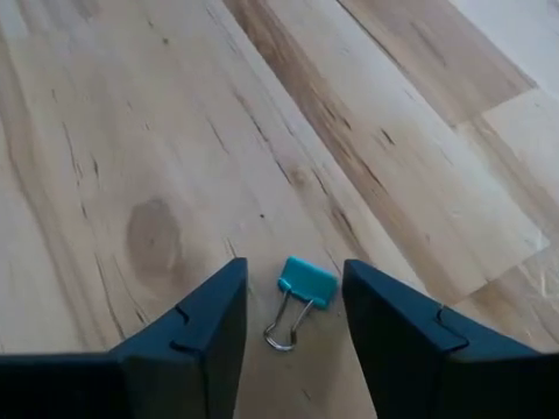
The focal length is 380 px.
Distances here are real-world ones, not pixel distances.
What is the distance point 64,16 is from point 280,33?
0.298 feet

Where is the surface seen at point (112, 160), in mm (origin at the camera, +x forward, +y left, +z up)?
(127, 57, 17)

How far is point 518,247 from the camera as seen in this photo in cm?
12.0

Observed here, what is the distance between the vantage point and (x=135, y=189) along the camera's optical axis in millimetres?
122

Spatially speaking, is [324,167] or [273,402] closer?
[273,402]

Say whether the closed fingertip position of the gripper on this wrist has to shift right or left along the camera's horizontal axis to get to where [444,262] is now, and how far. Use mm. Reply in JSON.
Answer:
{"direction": "right", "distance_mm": 44}

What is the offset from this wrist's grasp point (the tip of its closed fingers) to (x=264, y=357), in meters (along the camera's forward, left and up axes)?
(-0.006, 0.010, -0.022)

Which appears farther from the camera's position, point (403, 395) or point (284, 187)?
point (284, 187)

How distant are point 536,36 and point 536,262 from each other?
101 millimetres

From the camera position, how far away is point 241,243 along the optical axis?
0.382 ft

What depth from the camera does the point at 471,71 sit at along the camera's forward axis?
0.150m

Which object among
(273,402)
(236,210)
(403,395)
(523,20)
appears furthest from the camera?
(523,20)

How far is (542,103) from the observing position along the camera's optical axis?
0.145 meters

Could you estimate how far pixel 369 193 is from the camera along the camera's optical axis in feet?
0.412

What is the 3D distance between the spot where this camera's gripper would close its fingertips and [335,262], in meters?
0.013

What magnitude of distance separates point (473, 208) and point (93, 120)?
0.134 metres

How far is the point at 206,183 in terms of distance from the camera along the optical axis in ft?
0.408

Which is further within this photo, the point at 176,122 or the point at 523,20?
the point at 523,20

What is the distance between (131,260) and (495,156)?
0.127m

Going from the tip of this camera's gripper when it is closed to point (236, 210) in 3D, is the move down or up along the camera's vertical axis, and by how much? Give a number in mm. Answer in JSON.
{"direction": "up", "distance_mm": 18}

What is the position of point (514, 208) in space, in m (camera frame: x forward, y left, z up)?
(0.126, -0.077, 0.000)

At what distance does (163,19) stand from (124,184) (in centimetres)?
7.8

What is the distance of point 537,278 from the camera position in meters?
0.116

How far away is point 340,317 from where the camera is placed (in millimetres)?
109

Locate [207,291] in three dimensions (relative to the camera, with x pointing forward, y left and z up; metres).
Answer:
(0.081, 0.016, -0.018)

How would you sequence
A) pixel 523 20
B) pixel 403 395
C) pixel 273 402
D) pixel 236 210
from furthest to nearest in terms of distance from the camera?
pixel 523 20 → pixel 236 210 → pixel 273 402 → pixel 403 395
